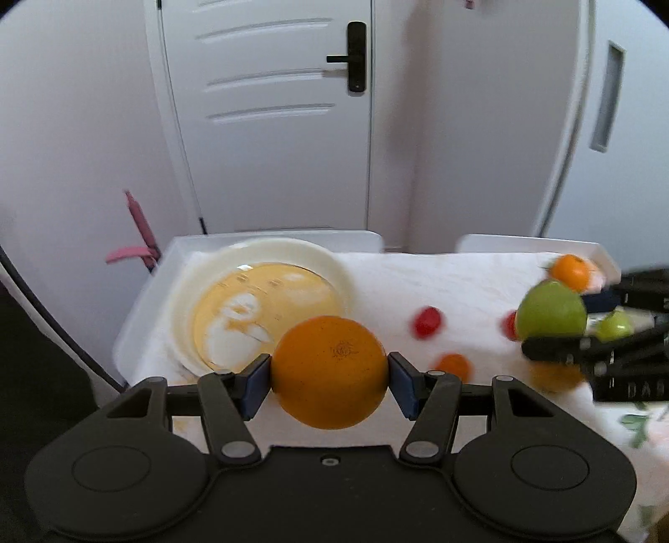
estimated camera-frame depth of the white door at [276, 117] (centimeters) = 104.0
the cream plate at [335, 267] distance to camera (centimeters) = 34.7
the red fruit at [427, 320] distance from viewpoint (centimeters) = 29.5
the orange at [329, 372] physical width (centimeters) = 5.3
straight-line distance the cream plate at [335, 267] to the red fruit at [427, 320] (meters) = 0.118
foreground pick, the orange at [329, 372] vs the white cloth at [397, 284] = orange
